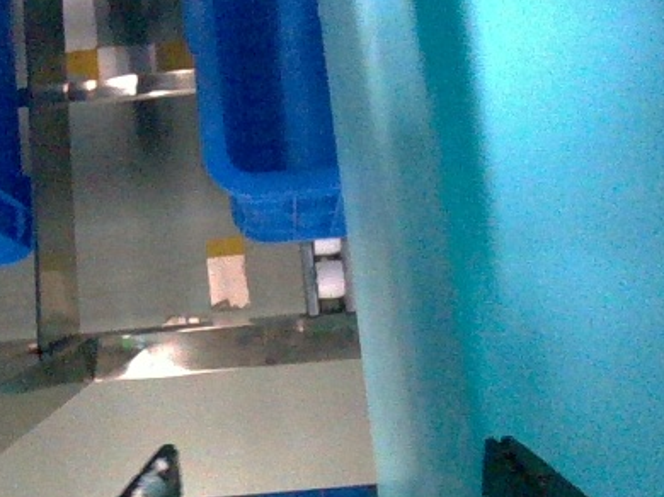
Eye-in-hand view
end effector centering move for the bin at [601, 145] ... 7 cm to the right; 2 cm up.
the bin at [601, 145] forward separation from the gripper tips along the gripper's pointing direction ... 8 cm.
